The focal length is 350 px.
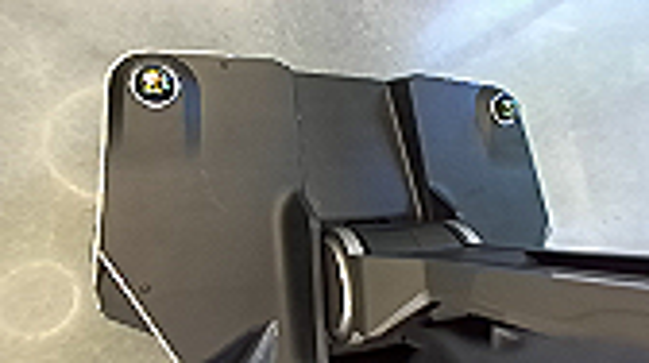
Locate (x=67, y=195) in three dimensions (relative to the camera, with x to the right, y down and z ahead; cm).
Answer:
(-47.3, 2.5, 64.4)

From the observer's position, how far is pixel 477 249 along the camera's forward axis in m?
0.375

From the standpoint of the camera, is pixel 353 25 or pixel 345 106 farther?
pixel 353 25

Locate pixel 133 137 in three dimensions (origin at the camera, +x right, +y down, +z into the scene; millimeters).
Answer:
(-216, -51, 396)

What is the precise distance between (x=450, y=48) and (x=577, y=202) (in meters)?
0.629

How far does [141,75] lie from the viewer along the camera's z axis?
402mm

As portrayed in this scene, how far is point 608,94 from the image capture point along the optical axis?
3.892 ft

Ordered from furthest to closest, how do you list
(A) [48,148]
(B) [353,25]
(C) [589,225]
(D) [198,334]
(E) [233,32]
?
1. (C) [589,225]
2. (B) [353,25]
3. (E) [233,32]
4. (A) [48,148]
5. (D) [198,334]

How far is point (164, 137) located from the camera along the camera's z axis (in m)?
0.407

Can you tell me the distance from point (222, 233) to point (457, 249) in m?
0.269

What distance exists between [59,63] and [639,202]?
5.459 feet

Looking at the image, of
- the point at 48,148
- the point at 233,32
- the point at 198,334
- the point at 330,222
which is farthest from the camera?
the point at 233,32

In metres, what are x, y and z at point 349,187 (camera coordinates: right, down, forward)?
(0.036, 0.008, 0.506)

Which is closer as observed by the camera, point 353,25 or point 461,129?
point 461,129

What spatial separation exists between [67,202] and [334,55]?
2.094ft

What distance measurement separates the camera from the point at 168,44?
2.414ft

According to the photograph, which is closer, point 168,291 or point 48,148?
point 168,291

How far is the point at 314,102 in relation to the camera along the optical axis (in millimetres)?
534

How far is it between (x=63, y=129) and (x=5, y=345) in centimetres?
38.5

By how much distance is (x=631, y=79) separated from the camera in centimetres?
122.2

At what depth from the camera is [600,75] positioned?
1.180 metres

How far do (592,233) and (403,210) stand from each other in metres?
0.945

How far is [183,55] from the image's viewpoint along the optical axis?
437mm
